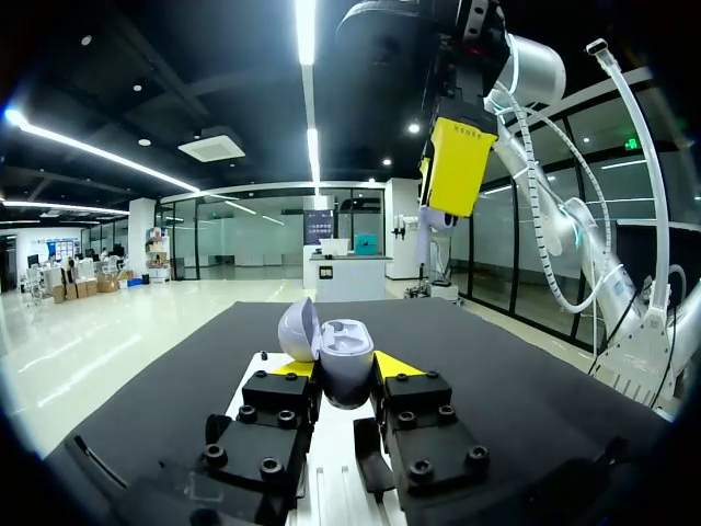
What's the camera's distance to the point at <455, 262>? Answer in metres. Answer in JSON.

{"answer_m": 3.95}

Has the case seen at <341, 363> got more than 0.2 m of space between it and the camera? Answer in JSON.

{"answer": false}

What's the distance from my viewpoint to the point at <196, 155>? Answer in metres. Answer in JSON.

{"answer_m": 2.83}

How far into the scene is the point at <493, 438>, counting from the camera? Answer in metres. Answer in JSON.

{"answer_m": 0.14}

